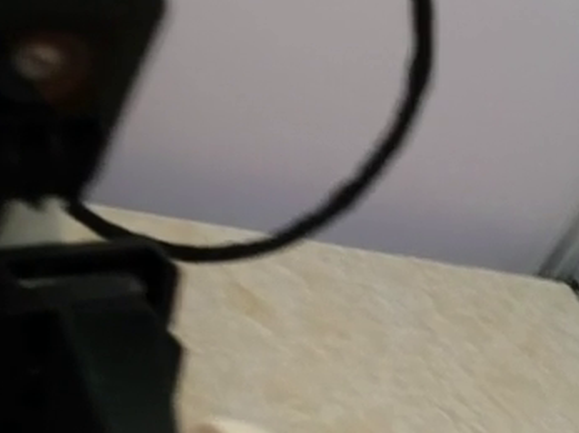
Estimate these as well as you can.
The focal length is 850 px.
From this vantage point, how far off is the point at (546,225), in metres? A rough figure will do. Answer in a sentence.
The point at (546,225) appears at a camera distance of 0.91 metres.
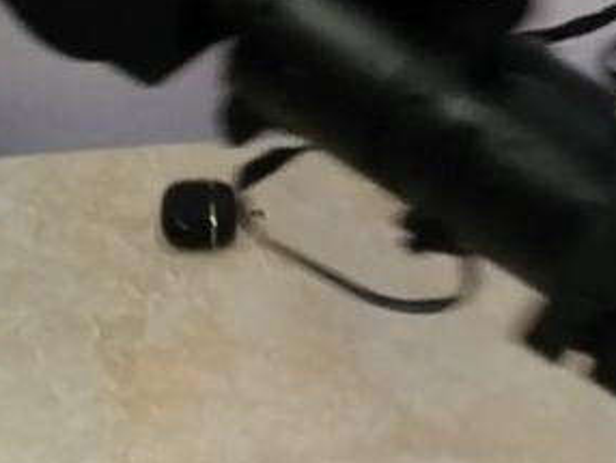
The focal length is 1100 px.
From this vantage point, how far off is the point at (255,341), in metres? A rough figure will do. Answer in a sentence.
The point at (255,341) appears at a camera distance of 0.58 metres.
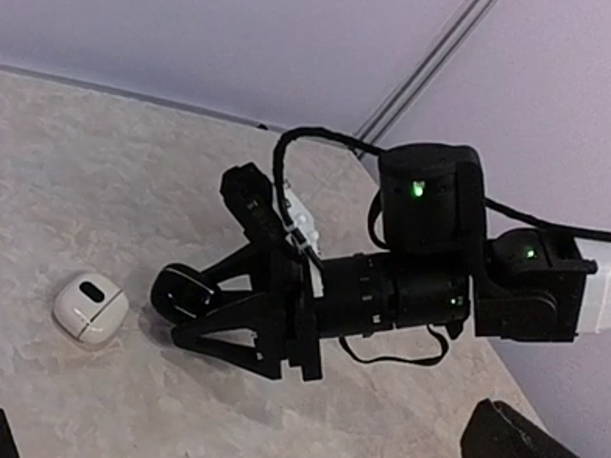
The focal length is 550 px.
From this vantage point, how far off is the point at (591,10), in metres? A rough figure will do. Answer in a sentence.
The point at (591,10) appears at a camera distance of 0.74 metres.
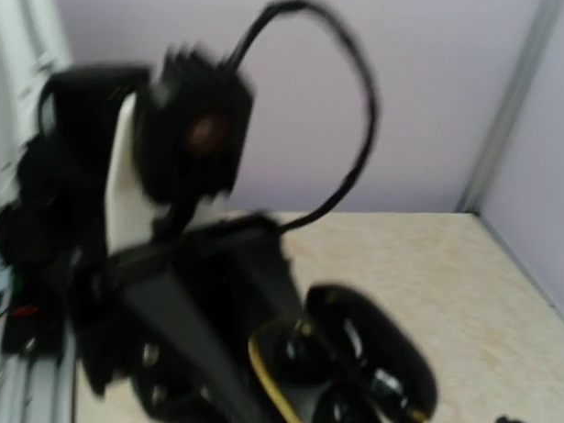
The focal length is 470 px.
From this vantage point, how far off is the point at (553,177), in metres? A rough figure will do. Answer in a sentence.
The point at (553,177) appears at a camera distance of 0.74 metres.
